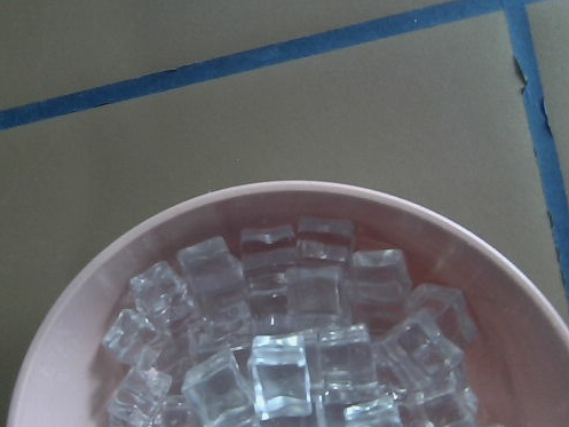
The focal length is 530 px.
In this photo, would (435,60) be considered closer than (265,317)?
No

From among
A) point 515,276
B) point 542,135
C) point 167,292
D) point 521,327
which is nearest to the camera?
point 515,276

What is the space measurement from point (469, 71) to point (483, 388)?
0.149m

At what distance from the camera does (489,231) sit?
26.8 centimetres

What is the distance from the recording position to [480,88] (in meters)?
0.266

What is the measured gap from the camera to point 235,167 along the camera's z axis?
27.2cm

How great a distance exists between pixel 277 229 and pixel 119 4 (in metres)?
0.151

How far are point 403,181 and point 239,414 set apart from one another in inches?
5.36

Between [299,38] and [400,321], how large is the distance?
14.7 cm

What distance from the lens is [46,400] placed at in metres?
0.194

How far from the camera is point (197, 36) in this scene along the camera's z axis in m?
0.271

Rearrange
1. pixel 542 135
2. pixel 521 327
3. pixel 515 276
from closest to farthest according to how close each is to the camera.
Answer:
pixel 515 276 → pixel 521 327 → pixel 542 135

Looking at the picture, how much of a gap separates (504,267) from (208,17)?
18.9cm

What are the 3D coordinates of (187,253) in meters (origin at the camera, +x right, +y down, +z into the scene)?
(-0.040, 0.016, 0.216)

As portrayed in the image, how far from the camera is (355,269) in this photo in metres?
0.221

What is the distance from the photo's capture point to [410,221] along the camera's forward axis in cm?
18.1

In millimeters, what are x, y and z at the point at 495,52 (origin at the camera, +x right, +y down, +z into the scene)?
(103, -79, 265)

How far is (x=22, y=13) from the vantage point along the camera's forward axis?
275 millimetres

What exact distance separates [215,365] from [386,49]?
0.566 ft

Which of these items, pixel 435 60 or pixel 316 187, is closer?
pixel 316 187

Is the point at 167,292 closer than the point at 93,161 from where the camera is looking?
Yes

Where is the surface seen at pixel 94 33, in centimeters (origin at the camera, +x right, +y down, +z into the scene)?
(-10.0, -9.4, 27.3)

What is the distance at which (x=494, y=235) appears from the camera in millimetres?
268
